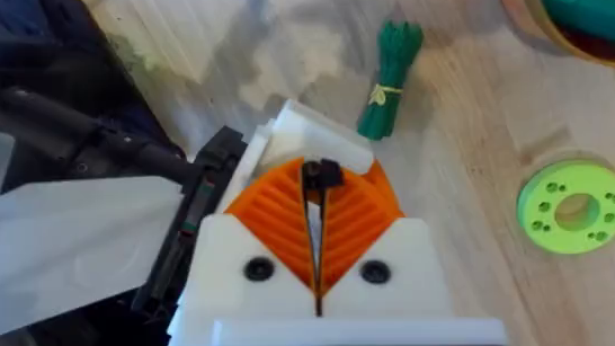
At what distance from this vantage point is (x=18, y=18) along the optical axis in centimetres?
36.3

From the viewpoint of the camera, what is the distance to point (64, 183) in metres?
0.167

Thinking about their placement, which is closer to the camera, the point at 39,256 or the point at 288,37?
the point at 39,256

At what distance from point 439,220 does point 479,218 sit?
3.7cm

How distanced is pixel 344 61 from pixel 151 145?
195 mm

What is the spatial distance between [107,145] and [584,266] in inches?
17.18

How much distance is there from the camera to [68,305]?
0.172 m

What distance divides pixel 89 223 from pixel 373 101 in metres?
0.248

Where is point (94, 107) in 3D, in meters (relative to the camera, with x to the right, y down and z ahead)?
(-0.175, -0.054, 0.337)

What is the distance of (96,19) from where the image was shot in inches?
14.41

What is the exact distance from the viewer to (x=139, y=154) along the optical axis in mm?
218

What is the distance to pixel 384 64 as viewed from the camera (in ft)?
1.122

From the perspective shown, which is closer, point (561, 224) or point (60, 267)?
point (60, 267)

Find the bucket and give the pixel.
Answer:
(520, 21)

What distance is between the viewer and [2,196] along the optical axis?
0.143m

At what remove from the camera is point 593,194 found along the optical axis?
35.9cm

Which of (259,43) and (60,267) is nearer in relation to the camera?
(60,267)

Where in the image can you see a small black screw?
[322, 176]

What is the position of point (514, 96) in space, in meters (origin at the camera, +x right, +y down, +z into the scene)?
(0.179, -0.067, 0.356)

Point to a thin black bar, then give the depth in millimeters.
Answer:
(184,239), 207 millimeters
